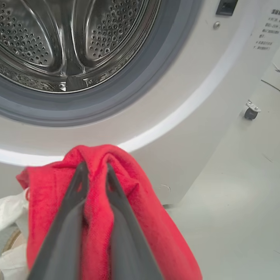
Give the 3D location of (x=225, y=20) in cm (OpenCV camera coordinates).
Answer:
(9.8, -13.7, 23.6)

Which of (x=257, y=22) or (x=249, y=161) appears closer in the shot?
(x=257, y=22)

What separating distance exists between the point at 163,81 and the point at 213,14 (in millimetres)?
90

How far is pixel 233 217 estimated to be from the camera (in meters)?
0.568

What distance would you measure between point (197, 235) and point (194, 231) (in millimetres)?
10

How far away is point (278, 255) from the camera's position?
515mm

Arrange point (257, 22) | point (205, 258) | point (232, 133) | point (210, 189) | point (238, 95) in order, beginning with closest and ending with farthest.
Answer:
point (257, 22)
point (238, 95)
point (205, 258)
point (210, 189)
point (232, 133)

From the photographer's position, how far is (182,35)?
0.231 meters

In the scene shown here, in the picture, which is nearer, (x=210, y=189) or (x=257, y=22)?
(x=257, y=22)

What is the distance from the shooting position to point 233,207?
1.940ft

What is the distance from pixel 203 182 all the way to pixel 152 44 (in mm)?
494

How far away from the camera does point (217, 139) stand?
1.202 feet

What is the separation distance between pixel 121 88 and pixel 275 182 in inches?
26.42

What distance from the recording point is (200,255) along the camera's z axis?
468 millimetres

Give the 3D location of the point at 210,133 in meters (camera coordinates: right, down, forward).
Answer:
(0.114, -0.010, 0.348)

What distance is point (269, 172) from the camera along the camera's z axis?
0.740 m

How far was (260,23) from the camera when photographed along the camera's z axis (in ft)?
0.764
